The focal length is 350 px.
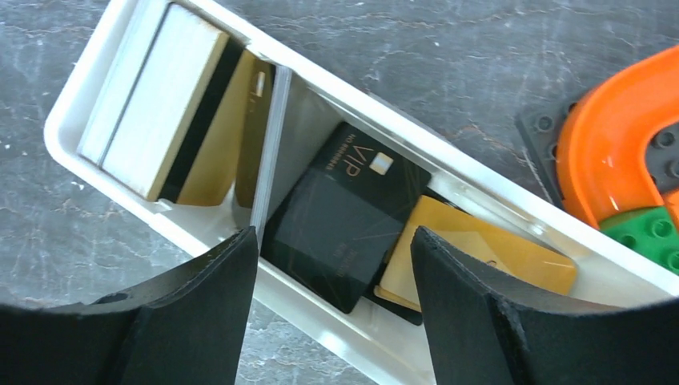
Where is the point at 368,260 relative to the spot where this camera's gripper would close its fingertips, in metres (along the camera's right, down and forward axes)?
(0.017, 0.016, 0.023)

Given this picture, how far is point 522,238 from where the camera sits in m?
0.170

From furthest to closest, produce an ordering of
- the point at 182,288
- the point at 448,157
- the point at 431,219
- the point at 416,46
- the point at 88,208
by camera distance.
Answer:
the point at 88,208
the point at 416,46
the point at 431,219
the point at 448,157
the point at 182,288

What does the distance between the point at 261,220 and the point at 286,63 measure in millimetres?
67

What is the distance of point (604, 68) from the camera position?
0.185 meters

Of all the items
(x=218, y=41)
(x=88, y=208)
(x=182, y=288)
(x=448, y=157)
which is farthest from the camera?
(x=88, y=208)

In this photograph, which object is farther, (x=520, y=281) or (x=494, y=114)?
(x=494, y=114)

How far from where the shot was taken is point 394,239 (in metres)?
0.174

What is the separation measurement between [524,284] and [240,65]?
0.151m

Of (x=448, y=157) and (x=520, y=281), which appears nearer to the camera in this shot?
(x=520, y=281)

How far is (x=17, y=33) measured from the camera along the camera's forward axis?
0.228 m

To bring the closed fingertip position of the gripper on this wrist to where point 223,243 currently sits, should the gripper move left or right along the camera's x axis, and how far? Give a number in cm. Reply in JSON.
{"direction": "left", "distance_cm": 3.8}

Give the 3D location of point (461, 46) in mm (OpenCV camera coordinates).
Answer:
(70, -83, 194)

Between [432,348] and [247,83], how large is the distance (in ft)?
0.480

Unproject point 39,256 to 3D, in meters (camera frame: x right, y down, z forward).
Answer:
(-0.199, 0.042, 0.229)

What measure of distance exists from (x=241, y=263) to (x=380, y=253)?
0.076 meters

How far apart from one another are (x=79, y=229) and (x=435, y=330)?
232 millimetres

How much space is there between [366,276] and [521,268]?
76 millimetres

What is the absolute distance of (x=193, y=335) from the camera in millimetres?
82

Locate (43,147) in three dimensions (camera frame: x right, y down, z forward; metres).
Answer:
(-0.195, -0.031, 0.227)

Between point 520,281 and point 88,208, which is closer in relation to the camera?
point 520,281

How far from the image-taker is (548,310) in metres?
0.056

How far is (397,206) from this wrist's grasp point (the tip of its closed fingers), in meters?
0.043

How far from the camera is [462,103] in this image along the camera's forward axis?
19.4 centimetres

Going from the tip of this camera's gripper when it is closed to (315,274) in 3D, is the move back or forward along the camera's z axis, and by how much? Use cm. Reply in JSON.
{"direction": "forward", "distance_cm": 2.3}

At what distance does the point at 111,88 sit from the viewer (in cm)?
16.0

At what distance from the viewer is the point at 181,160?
165mm
